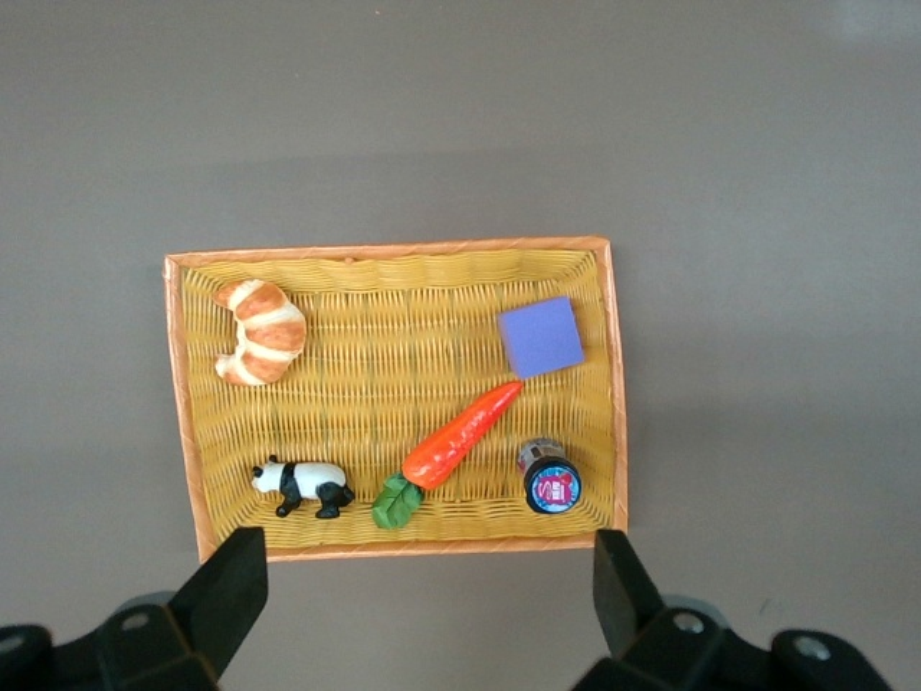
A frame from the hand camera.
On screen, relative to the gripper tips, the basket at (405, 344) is higher.
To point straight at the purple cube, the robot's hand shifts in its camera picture up.
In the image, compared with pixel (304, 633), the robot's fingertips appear higher.
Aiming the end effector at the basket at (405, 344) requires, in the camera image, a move up.
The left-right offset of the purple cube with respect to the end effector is 77 millimeters right.
